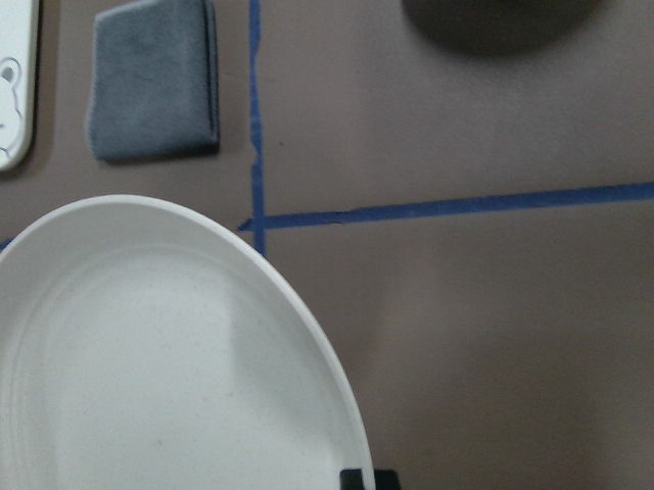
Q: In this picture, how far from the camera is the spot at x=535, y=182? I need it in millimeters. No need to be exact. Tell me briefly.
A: The range from the camera to the spot at x=535, y=182 is 294 mm.
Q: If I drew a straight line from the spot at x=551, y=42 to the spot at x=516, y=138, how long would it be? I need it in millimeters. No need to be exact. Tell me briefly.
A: Going straight from the spot at x=551, y=42 to the spot at x=516, y=138 covers 64 mm.
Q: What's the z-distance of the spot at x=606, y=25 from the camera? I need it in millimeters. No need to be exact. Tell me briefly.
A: The distance between the lens and the spot at x=606, y=25 is 288 mm.
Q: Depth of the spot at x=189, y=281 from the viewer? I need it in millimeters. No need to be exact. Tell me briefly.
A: The z-distance from the camera to the spot at x=189, y=281 is 184 mm.
